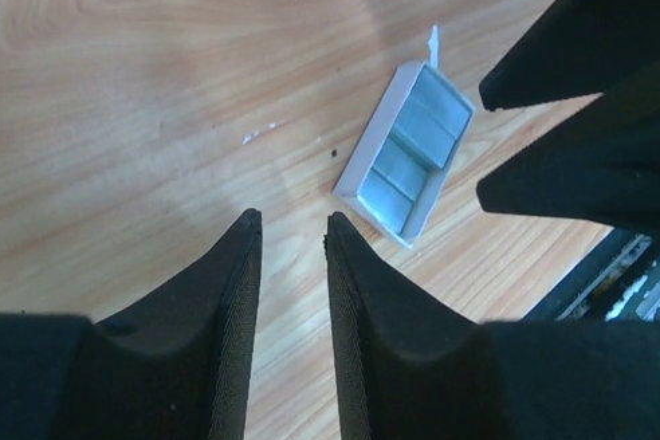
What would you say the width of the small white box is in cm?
3.3 cm
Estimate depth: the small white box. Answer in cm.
19.4 cm
